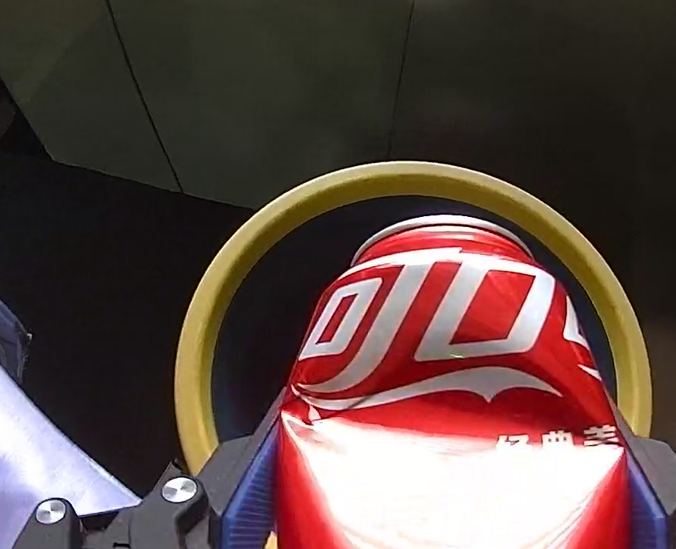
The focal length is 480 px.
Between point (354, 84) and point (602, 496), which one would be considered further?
point (354, 84)

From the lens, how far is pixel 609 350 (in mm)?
220

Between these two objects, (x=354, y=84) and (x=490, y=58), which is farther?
(x=354, y=84)

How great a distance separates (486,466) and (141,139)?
0.862 meters

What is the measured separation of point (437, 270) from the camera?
0.097 metres

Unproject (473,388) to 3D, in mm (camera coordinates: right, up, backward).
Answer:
(26, -22, -88)

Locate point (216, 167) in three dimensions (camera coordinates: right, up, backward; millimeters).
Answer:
(-219, 186, -809)

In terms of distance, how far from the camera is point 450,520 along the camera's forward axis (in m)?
0.073

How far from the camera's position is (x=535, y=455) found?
78 millimetres

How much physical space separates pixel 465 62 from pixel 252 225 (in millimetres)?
344

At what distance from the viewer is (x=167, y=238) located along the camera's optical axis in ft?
3.032

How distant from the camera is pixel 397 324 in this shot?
0.317ft

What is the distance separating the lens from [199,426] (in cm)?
19.5

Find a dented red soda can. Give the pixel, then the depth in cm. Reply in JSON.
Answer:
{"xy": [455, 490], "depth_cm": 7.7}

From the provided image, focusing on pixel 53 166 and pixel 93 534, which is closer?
pixel 93 534

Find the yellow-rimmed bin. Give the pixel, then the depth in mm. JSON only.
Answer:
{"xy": [215, 328], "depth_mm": 221}

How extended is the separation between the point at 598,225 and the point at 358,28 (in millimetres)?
445

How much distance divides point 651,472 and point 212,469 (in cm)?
8.5

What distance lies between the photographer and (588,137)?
0.482 metres
